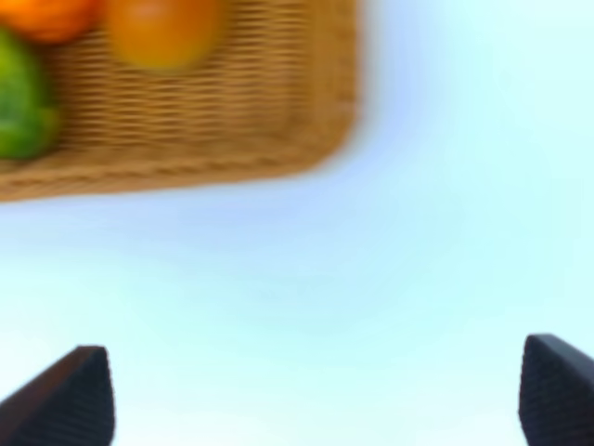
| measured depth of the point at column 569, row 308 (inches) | 13.2 |
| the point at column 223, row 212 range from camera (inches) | 13.9 |
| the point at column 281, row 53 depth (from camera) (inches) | 13.8 |
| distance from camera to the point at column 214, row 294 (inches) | 13.6 |
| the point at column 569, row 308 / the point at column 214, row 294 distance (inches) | 8.4 |
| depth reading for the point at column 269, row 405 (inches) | 13.2 |
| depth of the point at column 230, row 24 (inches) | 13.9 |
